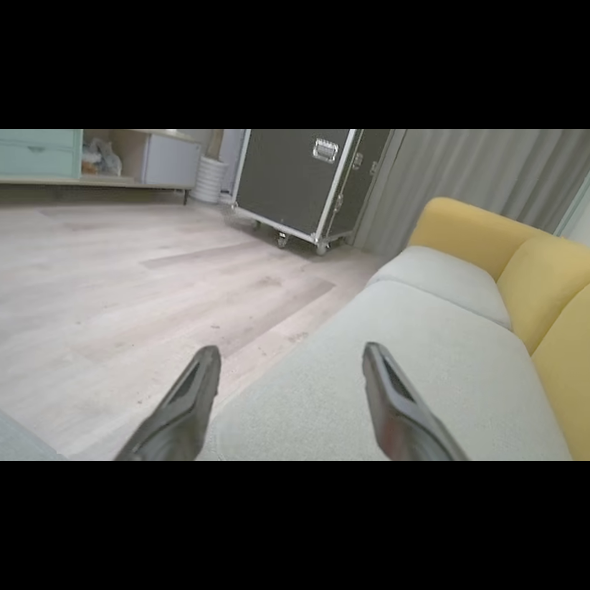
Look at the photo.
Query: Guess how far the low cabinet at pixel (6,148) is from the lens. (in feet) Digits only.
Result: 5.3
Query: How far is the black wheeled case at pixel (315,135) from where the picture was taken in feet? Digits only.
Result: 7.5
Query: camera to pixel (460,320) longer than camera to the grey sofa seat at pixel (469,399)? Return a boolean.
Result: True
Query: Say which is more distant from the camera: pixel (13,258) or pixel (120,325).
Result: pixel (13,258)
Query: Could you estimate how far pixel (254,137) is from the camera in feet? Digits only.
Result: 8.1
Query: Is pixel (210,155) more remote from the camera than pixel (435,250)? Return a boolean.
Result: True
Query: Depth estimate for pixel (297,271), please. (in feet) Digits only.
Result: 7.3
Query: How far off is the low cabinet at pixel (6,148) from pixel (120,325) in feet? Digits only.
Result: 3.9
